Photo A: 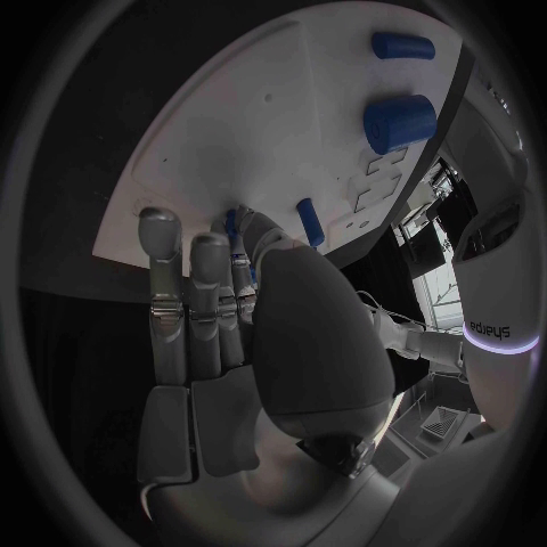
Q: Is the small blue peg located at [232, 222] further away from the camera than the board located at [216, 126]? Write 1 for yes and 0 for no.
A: 1
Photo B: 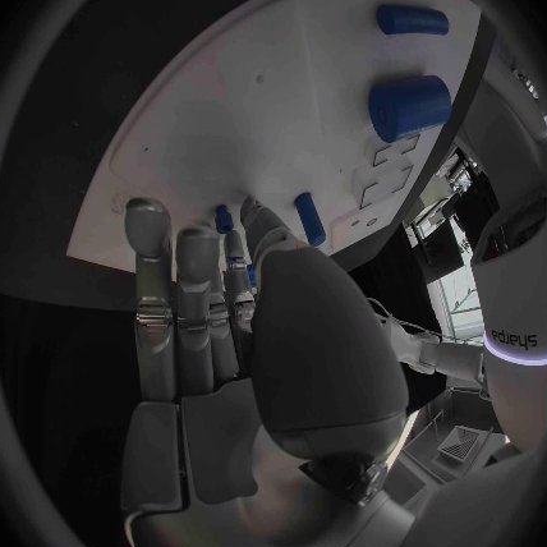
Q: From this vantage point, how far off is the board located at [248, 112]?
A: In camera coordinates, the board located at [248, 112] has a depth of 7.1 centimeters.
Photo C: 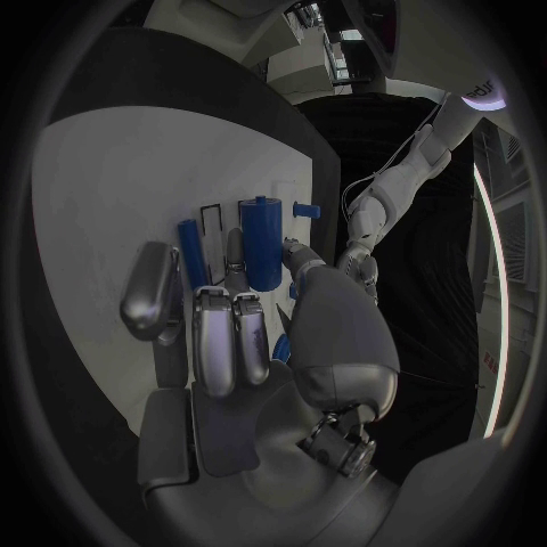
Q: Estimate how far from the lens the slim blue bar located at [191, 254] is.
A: From the lens, the slim blue bar located at [191, 254] is about 10.6 centimeters away.
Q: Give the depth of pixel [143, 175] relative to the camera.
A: Pixel [143, 175] is at a depth of 7.3 centimeters.
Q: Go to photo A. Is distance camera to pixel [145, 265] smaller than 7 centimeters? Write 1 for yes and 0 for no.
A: 0
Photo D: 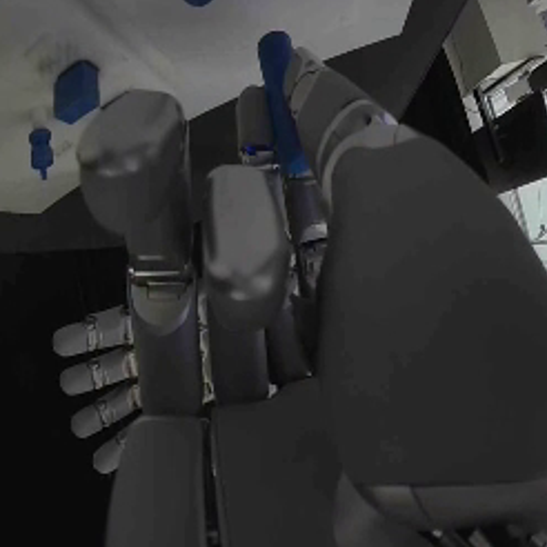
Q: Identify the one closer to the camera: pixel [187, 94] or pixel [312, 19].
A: Comparing pixel [187, 94] with pixel [312, 19], the nearer to the camera is pixel [312, 19].
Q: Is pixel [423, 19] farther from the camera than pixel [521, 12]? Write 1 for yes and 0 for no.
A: 0
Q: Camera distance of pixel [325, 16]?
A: The camera sees pixel [325, 16] at a depth of 15.3 centimeters.
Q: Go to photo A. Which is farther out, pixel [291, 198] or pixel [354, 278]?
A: Out of pixel [291, 198] and pixel [354, 278], the one further from the camera is pixel [354, 278].
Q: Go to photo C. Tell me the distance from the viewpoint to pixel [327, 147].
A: The distance from the camera to pixel [327, 147] is 38.5 centimeters.
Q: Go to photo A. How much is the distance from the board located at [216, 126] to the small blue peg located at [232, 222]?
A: Measured in 3D, the distance from the board located at [216, 126] to the small blue peg located at [232, 222] is 6.2 centimeters.
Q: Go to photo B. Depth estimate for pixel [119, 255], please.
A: Pixel [119, 255] appears at a camera distance of 12.8 centimeters.
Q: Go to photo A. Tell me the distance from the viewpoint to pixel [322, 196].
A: Judging by eye, pixel [322, 196] is 14.7 centimeters from the camera.
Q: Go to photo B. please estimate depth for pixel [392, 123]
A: The camera sees pixel [392, 123] at a depth of 8.0 centimeters.
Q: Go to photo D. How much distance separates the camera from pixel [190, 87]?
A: Looking through the camera, pixel [190, 87] is about 18.7 centimeters away.
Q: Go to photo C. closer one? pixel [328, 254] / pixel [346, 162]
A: The nearer to the camera, of pixel [328, 254] and pixel [346, 162], is pixel [328, 254].
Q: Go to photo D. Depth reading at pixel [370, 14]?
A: Pixel [370, 14] has a depth from the camera of 16.5 centimeters.
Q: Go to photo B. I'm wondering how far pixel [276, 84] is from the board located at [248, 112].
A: The real-world distance between the board located at [248, 112] and pixel [276, 84] is approximately 1.8 centimeters.
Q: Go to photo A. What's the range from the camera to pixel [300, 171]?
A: The distance between the lens and pixel [300, 171] is 11.0 centimeters.
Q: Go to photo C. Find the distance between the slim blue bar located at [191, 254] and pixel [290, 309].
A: The distance separating the slim blue bar located at [191, 254] and pixel [290, 309] is roughly 23.3 centimeters.
